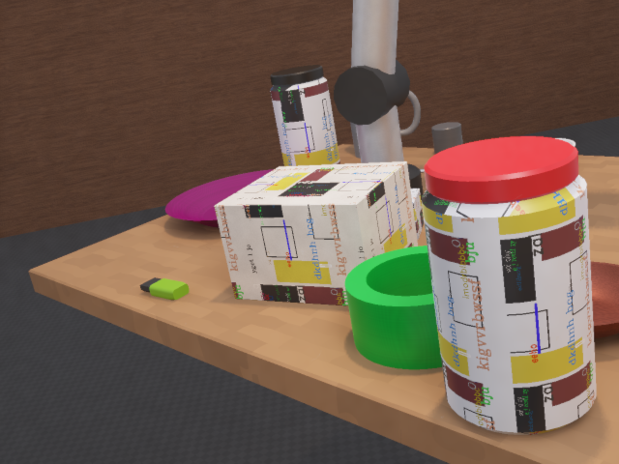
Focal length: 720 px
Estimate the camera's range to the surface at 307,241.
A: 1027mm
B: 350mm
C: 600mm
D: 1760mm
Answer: C
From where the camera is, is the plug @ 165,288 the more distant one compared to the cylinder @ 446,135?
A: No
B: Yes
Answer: A
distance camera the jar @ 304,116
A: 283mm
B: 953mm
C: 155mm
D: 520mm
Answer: B
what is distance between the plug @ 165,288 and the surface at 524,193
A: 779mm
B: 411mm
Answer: B
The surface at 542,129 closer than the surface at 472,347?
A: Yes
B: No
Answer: B
